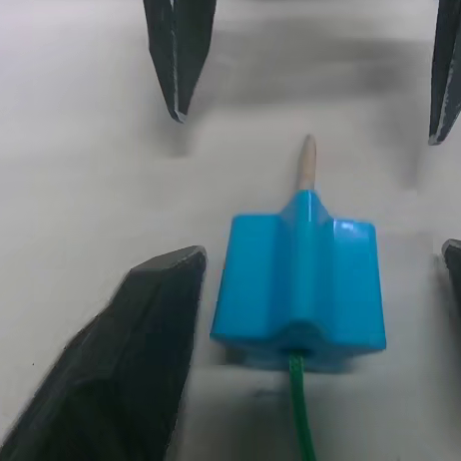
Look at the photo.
- the bright blue block distance from viewpoint: 74 mm
- the bright blue block grip opening: 32 mm
